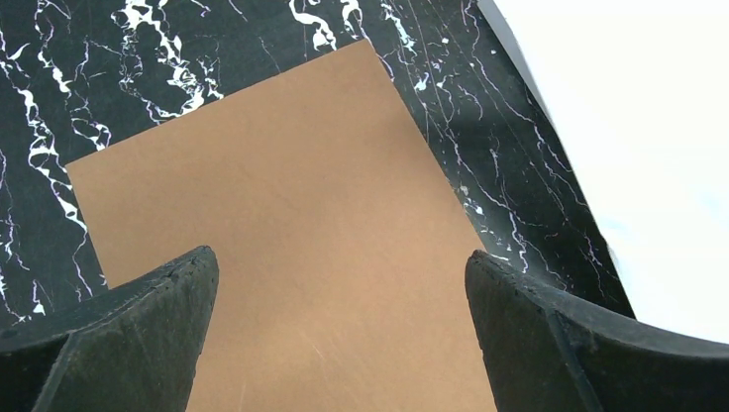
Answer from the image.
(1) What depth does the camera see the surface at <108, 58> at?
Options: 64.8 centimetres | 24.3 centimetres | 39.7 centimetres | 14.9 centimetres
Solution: 39.7 centimetres
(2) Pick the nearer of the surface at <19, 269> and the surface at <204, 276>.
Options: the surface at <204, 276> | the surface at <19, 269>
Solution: the surface at <204, 276>
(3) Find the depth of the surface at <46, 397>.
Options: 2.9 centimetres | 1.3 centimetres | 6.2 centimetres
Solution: 6.2 centimetres
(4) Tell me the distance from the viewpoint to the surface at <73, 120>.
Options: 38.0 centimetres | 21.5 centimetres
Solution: 38.0 centimetres
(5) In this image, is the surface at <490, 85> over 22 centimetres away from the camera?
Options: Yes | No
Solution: Yes
